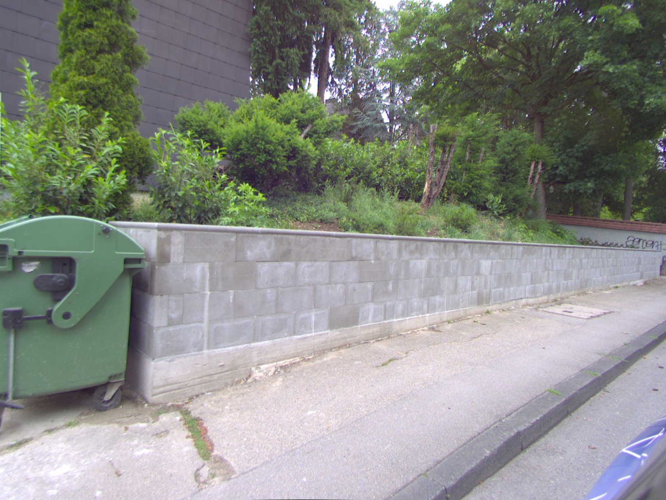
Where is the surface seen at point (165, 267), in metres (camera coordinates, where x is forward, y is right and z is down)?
(3.26, -1.36, 0.14)

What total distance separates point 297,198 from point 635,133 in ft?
52.9

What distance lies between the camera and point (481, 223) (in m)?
11.1

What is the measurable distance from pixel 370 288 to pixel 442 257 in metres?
1.65

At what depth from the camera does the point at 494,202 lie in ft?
43.8

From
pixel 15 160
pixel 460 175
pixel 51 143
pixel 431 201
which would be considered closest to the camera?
pixel 15 160

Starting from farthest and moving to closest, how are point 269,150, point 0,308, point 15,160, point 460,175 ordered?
point 460,175, point 269,150, point 15,160, point 0,308

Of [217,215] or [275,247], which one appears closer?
[275,247]

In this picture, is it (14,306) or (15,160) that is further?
(15,160)

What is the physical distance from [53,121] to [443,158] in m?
8.43

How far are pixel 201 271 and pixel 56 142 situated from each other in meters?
2.16

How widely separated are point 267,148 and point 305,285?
2554 millimetres

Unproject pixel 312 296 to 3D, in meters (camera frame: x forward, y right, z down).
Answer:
(4.39, -0.22, 0.47)

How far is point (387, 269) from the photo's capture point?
5299 millimetres

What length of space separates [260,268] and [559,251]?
26.4 feet

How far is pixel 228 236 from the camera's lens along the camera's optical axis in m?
3.65

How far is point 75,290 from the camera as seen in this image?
2.74 m

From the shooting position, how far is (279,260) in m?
4.09

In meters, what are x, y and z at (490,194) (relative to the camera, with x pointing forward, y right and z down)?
(12.58, 4.64, -1.59)

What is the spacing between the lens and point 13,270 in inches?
101

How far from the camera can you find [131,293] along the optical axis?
10.4 feet

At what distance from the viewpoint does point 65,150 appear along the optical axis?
14.2 feet

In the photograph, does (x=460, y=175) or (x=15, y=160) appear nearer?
(x=15, y=160)
